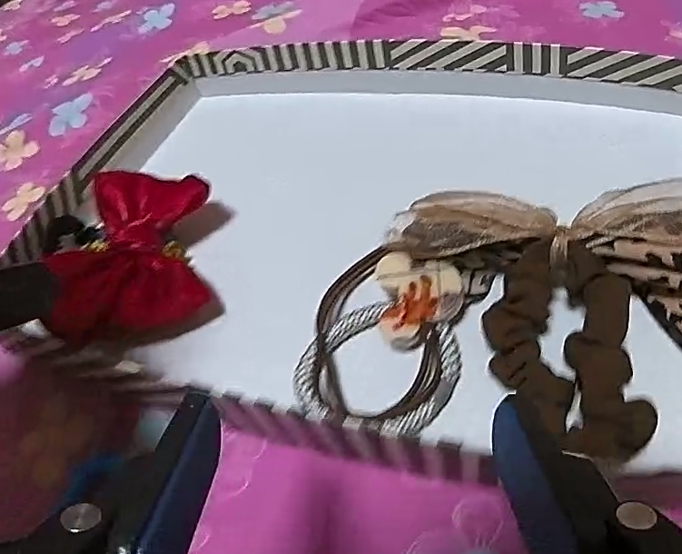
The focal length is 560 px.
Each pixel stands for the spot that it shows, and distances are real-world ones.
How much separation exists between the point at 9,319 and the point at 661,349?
0.729 feet

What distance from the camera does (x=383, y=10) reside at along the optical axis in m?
0.399

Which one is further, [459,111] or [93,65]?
[93,65]

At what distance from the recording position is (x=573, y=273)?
0.188 metres

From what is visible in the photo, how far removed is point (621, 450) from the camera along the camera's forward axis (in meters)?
0.147

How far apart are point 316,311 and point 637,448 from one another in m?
0.129

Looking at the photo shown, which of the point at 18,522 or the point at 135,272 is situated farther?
the point at 135,272

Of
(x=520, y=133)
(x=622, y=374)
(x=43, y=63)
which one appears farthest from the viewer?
(x=43, y=63)

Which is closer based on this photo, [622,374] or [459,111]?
[622,374]

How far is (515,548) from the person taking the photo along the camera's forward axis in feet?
0.501

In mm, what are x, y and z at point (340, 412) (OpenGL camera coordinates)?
(0, -49, -197)

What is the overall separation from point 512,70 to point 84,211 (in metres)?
0.254

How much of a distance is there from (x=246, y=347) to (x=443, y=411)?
8.4 centimetres

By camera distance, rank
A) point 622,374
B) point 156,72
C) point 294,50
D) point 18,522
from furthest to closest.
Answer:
1. point 156,72
2. point 294,50
3. point 18,522
4. point 622,374

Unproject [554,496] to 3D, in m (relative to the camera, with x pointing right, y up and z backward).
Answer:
(0.035, -0.036, -0.082)

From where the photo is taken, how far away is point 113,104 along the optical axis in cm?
39.9

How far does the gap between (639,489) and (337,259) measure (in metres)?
0.157

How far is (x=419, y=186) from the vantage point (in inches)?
10.55

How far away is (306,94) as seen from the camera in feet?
1.132

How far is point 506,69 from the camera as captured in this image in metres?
0.289

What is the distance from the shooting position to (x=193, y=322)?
24.0 centimetres

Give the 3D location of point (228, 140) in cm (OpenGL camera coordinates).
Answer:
(-6.9, 8.3, -33.0)

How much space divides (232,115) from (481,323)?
0.226 metres
